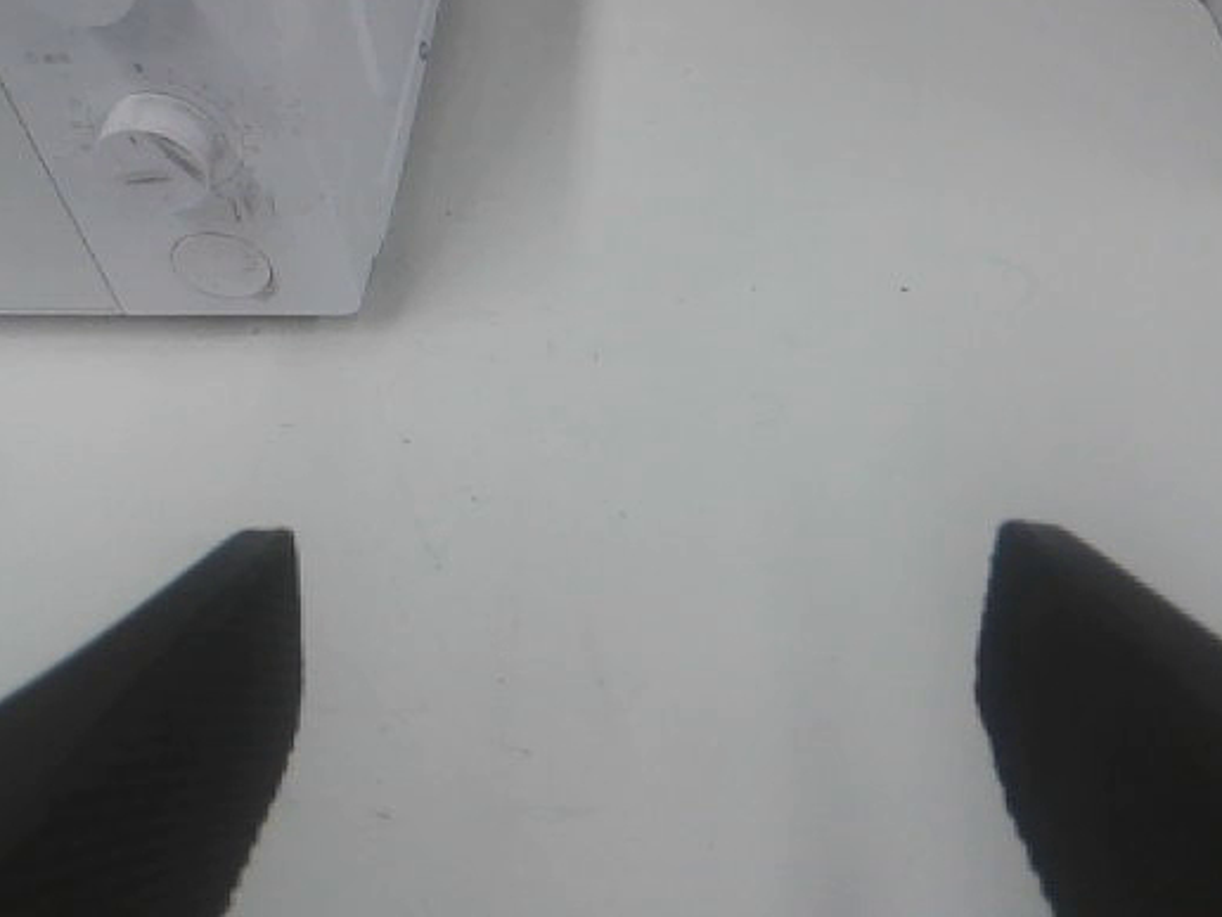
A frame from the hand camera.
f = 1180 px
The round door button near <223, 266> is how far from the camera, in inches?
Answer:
17.4 in
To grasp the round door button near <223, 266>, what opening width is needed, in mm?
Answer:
35 mm
